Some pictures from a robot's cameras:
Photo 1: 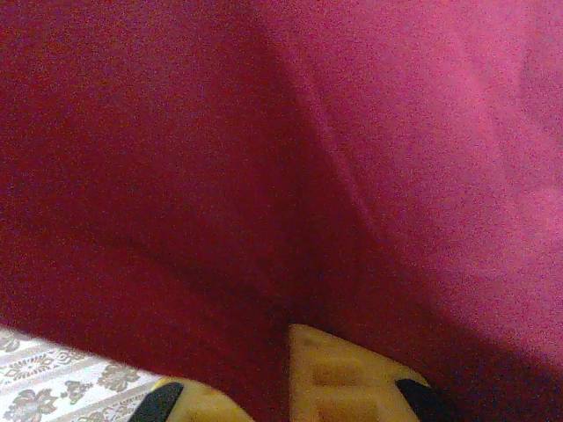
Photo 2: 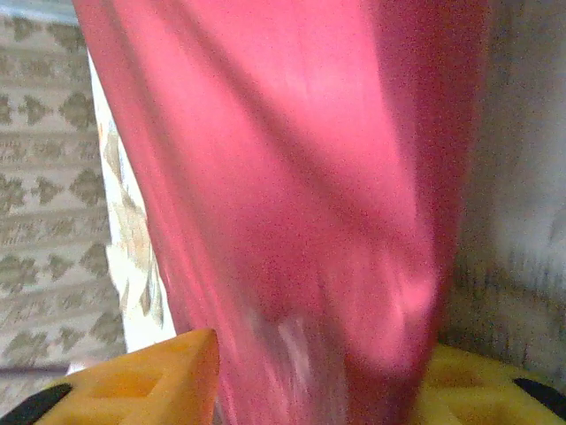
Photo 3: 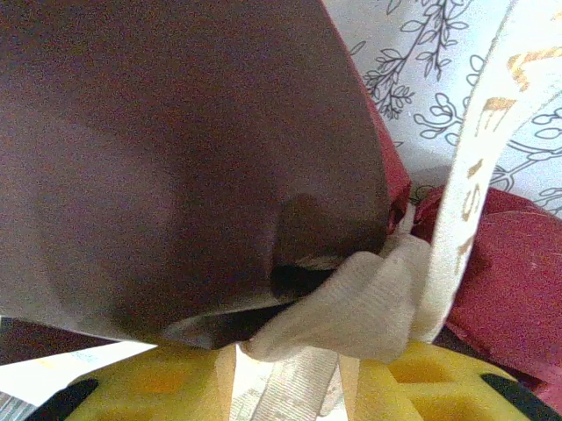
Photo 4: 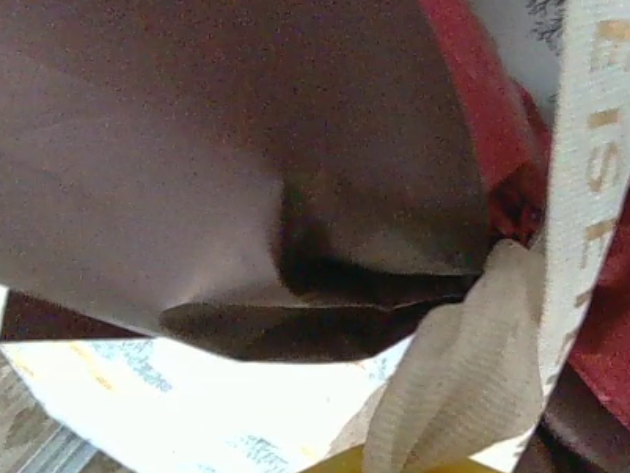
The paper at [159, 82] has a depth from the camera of 6.4 cm.
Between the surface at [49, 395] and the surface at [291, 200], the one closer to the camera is the surface at [291, 200].
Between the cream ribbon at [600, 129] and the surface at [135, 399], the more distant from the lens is the surface at [135, 399].
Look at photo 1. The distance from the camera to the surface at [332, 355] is 7.3 cm.
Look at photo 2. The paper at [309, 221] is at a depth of 10.7 cm.
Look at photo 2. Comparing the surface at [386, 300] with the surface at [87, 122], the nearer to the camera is the surface at [386, 300].
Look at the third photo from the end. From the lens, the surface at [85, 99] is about 64.1 cm away.
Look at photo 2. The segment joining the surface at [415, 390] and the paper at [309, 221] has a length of 5.6 cm.
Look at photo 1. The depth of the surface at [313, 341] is 7.9 cm.
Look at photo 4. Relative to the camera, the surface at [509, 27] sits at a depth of 11.6 cm.
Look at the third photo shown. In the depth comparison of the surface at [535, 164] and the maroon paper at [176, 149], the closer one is the maroon paper at [176, 149].
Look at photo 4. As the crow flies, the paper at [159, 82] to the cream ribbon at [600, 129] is 5.2 cm.
